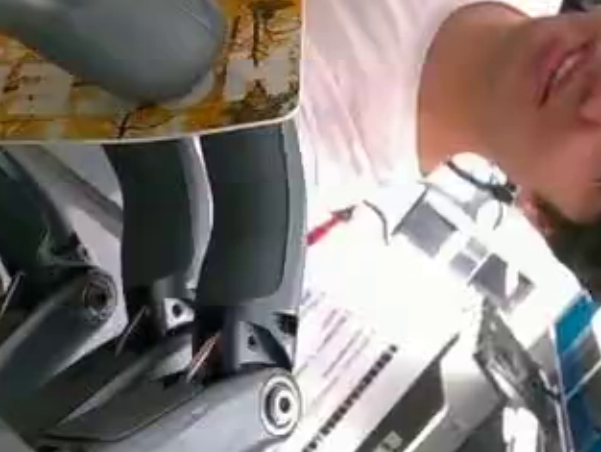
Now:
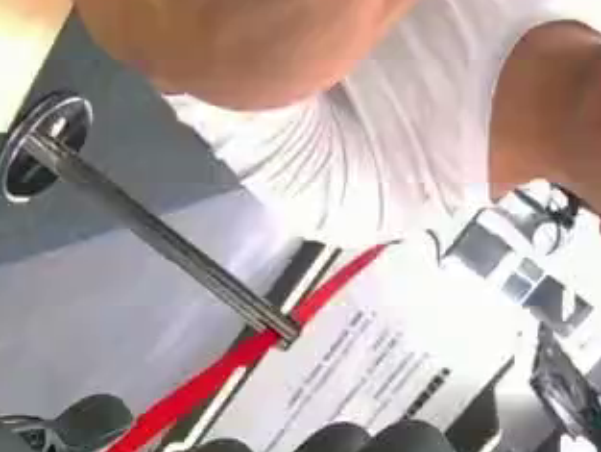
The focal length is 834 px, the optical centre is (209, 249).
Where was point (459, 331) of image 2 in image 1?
[406, 308]
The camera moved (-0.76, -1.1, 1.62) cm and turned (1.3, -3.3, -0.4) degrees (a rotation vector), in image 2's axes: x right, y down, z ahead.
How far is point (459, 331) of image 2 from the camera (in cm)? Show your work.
Same point in image 1: (406, 308)
Lens distortion: small
Without the rotation = (406, 308) rotated by (-1.3, 3.3, 0.4) degrees = (457, 330)
Shift in x = 457 - 459 = -2 px, too small to triangulate
Depth by eye ~ 548.6 cm
